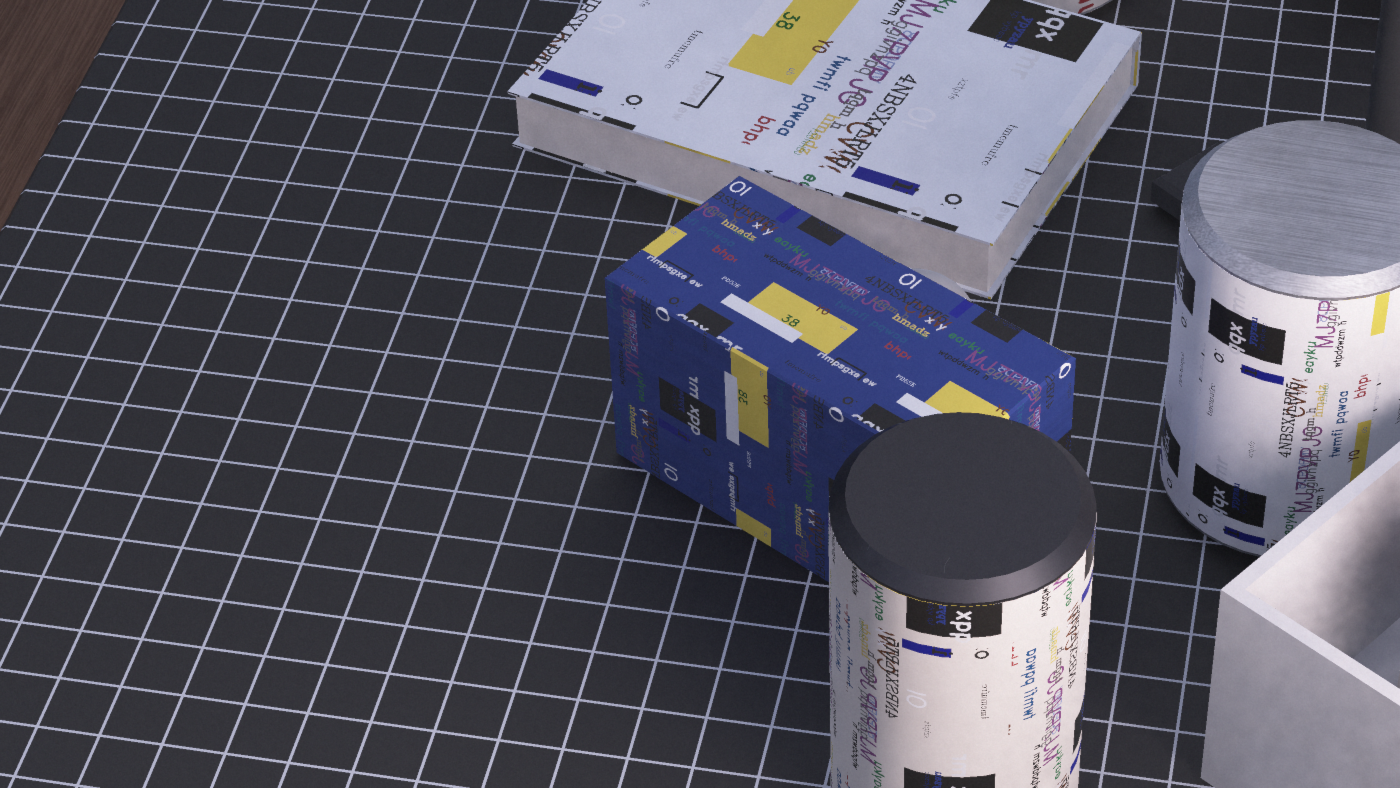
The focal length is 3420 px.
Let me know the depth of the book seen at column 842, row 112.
Close to 110.7 cm.
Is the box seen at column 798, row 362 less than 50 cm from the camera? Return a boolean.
false
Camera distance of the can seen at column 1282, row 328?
Its depth is about 92.4 cm.
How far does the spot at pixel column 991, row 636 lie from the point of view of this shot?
Approximately 83.0 cm.
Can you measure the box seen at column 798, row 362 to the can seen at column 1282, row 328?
About 13.3 cm apart.
